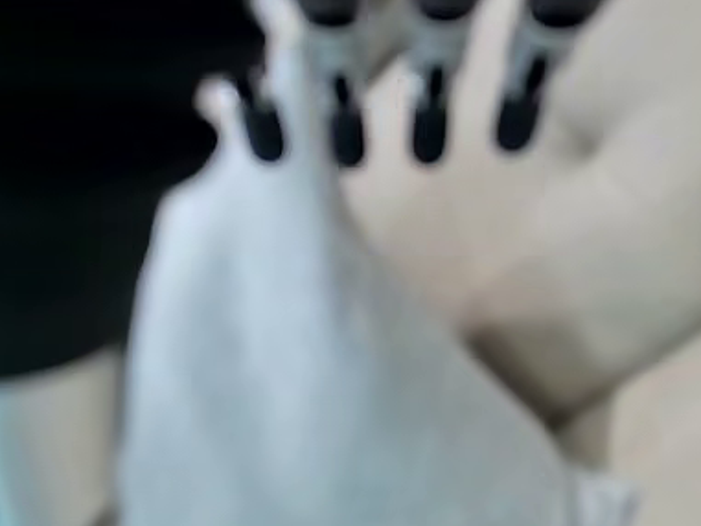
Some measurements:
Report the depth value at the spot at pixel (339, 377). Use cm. 31.2
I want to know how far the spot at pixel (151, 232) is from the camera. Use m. 0.069
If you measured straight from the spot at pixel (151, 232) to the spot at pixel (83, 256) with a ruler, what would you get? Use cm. 0.7
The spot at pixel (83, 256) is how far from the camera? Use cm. 6.6
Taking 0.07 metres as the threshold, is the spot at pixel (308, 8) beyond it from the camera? yes
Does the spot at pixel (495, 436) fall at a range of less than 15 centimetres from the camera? no
